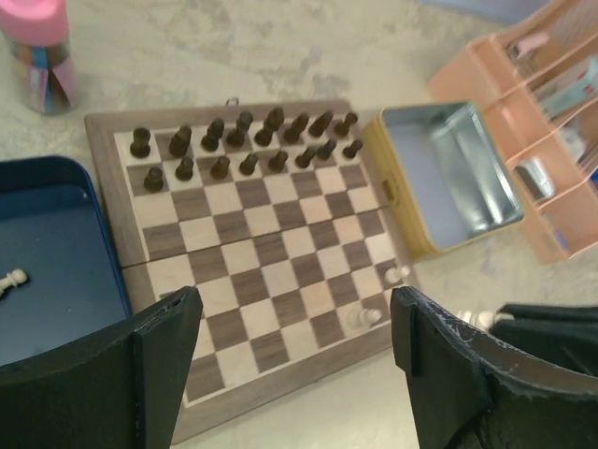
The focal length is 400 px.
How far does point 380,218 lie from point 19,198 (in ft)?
1.12

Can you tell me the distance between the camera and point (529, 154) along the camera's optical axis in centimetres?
56.1

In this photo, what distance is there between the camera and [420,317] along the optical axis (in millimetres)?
115

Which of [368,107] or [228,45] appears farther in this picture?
[368,107]

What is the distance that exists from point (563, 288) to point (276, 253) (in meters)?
0.47

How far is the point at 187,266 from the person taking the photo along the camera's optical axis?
13.89 inches

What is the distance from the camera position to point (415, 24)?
0.64 m

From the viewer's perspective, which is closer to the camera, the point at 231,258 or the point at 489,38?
the point at 231,258

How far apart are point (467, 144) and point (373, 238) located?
24.2cm

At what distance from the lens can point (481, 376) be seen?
0.07 m

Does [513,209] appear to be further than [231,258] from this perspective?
Yes

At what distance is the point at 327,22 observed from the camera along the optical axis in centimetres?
55.6

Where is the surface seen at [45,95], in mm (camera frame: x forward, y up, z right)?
(346, 107, -211)

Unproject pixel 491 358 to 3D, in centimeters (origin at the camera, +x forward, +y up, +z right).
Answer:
(8.1, -2.8, 4.0)

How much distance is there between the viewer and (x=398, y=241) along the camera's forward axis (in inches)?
17.71

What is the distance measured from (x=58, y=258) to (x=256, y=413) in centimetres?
21.4

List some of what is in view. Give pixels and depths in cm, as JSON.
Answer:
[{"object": "dark blue tray", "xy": [32, 234], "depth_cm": 33.7}, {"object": "pink-capped jar", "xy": [34, 56], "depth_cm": 30.8}, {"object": "metal tin", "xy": [443, 178], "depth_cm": 54.6}]

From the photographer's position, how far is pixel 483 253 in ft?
1.75
